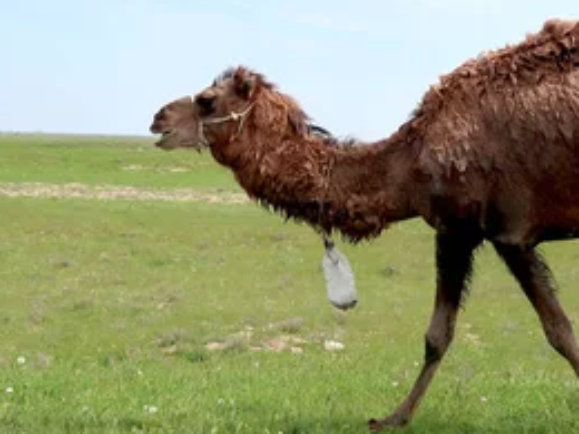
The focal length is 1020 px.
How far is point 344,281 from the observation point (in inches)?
326

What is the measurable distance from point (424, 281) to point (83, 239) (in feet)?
44.2

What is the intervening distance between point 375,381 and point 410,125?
158 inches

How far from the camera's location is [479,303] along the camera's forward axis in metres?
24.2

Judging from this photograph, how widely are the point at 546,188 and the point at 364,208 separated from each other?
4.85 feet

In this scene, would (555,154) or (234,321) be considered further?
(234,321)

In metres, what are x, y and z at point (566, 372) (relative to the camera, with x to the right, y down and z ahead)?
(3.83, 2.17, 13.92)

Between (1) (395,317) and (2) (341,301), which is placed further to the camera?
(1) (395,317)

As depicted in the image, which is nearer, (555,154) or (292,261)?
(555,154)

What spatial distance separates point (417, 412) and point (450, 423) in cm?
52

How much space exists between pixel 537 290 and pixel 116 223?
3305 centimetres

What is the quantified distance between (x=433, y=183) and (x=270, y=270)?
22.0 meters

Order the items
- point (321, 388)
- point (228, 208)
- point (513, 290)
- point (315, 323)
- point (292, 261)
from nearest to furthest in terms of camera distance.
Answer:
point (321, 388) → point (315, 323) → point (513, 290) → point (292, 261) → point (228, 208)

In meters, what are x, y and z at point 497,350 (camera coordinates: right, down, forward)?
(3.72, 2.40, 18.13)

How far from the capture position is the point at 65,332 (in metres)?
20.9

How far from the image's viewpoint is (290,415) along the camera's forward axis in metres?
9.43

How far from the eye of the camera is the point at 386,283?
27.0 meters

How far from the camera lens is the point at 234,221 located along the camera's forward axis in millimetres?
41953

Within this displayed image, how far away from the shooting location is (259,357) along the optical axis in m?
17.0

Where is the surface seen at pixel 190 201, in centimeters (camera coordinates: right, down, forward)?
(-497, -83, 5309)

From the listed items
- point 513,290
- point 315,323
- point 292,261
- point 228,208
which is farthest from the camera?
point 228,208

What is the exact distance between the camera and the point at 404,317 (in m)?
22.2

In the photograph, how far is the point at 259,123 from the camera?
8359 mm
